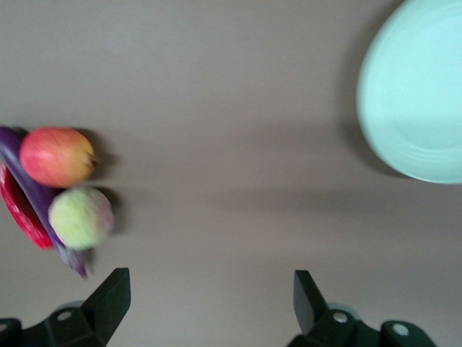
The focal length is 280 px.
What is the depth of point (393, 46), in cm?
30.4
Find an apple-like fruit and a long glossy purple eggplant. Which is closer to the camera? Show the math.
Apple-like fruit: pixel (56, 155), depth: about 32.1 cm
Long glossy purple eggplant: pixel (40, 195), depth: about 37.4 cm
Depths: 32.1 < 37.4
Closer: apple-like fruit
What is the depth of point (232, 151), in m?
0.371
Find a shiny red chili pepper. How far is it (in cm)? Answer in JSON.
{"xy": [18, 205], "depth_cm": 39.5}
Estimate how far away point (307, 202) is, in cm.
38.5
